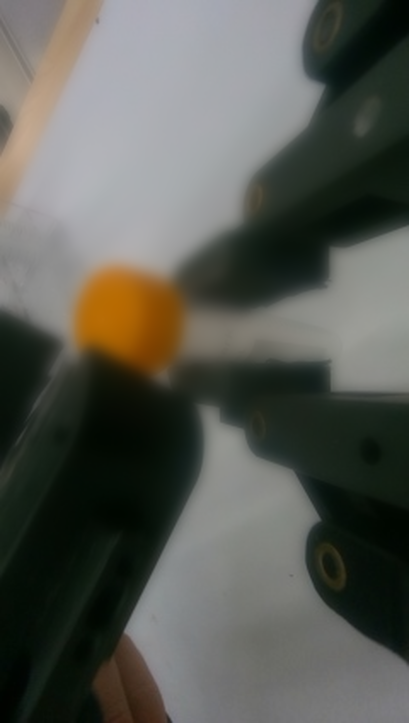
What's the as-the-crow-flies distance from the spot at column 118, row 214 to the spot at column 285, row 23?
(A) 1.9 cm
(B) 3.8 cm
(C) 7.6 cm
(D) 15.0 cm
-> D
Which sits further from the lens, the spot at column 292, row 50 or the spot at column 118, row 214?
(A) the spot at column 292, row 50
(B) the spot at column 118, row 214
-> B
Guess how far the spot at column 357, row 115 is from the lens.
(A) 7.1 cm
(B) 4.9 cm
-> B
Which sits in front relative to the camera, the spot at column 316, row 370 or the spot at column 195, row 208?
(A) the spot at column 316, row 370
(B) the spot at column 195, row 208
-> A
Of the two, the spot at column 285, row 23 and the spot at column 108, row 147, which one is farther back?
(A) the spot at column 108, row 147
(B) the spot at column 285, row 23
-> A
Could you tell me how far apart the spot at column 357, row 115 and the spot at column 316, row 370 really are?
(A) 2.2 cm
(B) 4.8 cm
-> B
